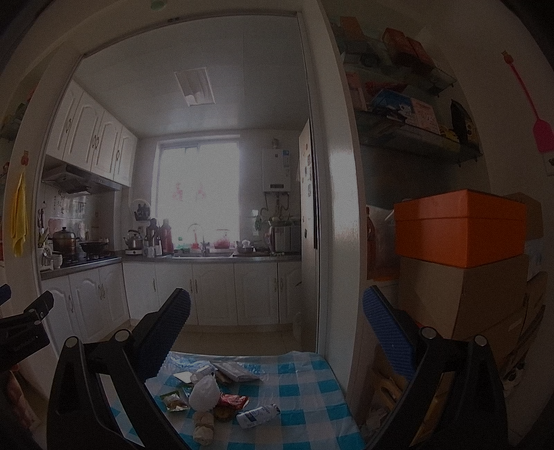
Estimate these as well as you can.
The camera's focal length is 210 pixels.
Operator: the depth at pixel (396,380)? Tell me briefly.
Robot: It's about 32.4 cm away.
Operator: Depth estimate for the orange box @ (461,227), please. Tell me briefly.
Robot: 23.4 cm, roughly.
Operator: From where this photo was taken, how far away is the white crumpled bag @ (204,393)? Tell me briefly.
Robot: That's 34.6 cm.
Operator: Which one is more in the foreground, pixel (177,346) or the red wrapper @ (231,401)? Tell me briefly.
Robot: Going with the red wrapper @ (231,401).
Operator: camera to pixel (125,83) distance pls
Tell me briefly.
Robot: Roughly 115.7 cm.
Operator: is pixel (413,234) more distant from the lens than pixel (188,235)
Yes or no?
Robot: no
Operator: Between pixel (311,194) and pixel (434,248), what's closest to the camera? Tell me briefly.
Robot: Pixel (434,248) is in front.
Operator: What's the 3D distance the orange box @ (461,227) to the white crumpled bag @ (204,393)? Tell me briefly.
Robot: Straight line: 57.9 cm.
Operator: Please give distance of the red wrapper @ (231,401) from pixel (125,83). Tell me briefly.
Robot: Best guess: 222.6 cm.
